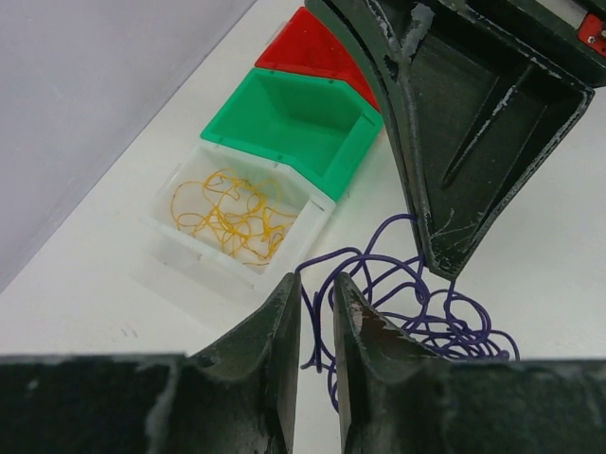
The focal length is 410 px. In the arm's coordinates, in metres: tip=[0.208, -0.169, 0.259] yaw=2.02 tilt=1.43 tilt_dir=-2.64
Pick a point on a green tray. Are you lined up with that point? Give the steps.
Green tray: at (294, 118)
Where the gripper would land if it went straight down: (414, 390)
Error right in the picture ≈ -0.116 m
Error up in the picture ≈ 0.353 m
Picture right, in the arm's axes = (cos(yaw), sin(yaw)) = (cos(2.02), sin(2.02)) = (-0.434, 0.901)
Picture up, in the arm's axes = (-sin(yaw), cos(yaw)) = (-0.901, -0.434)
Move = error right * picture right + error up * picture up = -0.116 * (-0.434, 0.901) + 0.353 * (-0.901, -0.434) = (-0.268, -0.258) m
New position = tip + move = (0.208, -0.169) + (-0.268, -0.258) = (-0.060, -0.427) m
Length of the move = sqrt((-0.268)^2 + (-0.258)^2) = 0.372 m
Lined up (within 0.02 m)? 0.372 >= 0.02, so no
